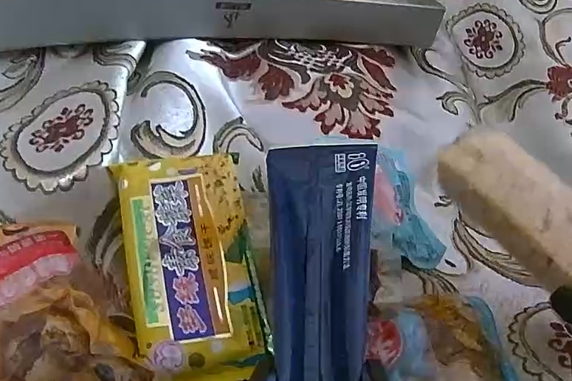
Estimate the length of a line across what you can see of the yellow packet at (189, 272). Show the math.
Real size ≈ 5.0 cm
Endpoints: (129, 285), (252, 260)
Size in pixels = sqrt((252 - 129)^2 + (285 - 260)^2) = 126 px
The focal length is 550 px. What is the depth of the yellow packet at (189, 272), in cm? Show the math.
Distance = focal length * real size / size in pixels = 550 * 5.0 / 126 = 21.8 cm
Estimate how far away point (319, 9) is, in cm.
34.9
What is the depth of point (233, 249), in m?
0.22
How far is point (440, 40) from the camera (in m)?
0.42
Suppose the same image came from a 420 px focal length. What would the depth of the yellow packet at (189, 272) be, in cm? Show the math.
Distance = focal length * real size / size in pixels = 420 * 5.0 / 126 = 16.7 cm
